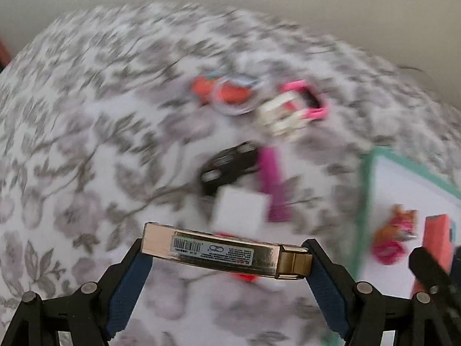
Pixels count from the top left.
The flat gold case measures 16mm across.
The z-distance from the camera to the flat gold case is 99mm.
